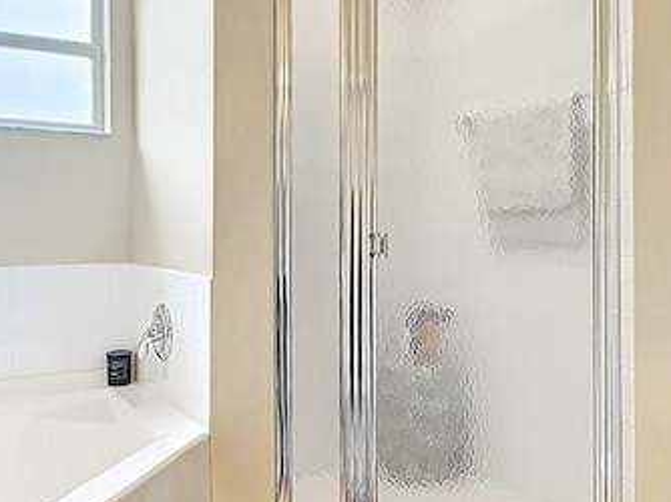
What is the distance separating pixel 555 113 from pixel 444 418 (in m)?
0.99

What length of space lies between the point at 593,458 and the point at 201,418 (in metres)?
1.20

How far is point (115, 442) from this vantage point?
2.01 meters

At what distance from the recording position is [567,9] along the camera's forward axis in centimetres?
216

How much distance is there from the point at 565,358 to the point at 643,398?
0.79 ft

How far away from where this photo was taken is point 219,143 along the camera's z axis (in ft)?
6.43

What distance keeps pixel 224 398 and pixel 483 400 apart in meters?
0.80

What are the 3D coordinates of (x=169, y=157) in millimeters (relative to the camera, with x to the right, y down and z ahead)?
(-532, -301, 2230)

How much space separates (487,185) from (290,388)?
0.85 m

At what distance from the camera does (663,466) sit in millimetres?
2146

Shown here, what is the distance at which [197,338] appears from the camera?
6.73 ft

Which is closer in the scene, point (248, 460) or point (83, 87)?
point (248, 460)

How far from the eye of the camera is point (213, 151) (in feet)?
6.42

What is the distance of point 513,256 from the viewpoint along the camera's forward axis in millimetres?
2185

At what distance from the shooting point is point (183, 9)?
6.91 ft

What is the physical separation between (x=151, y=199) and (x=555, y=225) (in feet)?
4.31

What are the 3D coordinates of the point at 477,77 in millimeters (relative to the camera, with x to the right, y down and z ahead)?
(429, -530, 2138)

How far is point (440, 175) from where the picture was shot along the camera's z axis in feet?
7.02

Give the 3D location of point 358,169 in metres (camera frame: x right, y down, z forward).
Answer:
(0.07, -0.24, 2.09)

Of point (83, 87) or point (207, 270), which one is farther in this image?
point (83, 87)
